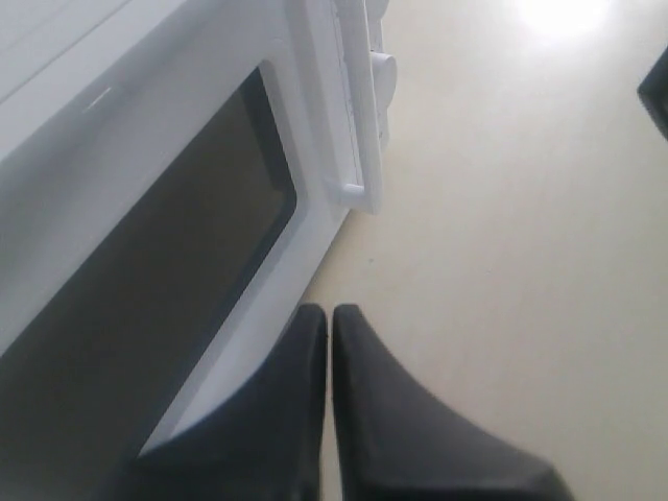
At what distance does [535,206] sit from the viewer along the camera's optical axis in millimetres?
437

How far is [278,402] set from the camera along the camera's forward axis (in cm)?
7.4

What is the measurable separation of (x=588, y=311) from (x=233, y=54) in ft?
0.975

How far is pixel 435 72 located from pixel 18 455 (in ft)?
1.705

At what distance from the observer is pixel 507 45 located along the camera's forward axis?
1.932 feet

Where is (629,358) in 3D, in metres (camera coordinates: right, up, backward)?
(0.197, -0.087, -0.344)

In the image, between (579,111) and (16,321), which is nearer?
(16,321)

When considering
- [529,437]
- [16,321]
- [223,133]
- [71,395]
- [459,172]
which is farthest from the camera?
[459,172]

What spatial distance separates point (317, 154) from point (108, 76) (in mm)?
181

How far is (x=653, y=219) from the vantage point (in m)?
0.409

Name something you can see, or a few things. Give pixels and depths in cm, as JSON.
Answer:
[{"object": "full handle", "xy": [355, 104], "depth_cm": 33.4}]

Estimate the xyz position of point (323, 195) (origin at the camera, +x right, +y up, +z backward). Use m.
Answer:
(-0.007, 0.024, -0.392)

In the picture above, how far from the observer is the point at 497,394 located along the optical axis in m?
0.345

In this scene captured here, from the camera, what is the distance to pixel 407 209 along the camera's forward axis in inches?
18.13

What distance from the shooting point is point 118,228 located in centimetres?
21.8

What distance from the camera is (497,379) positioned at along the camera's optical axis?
1.151 ft

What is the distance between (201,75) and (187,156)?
3.8cm
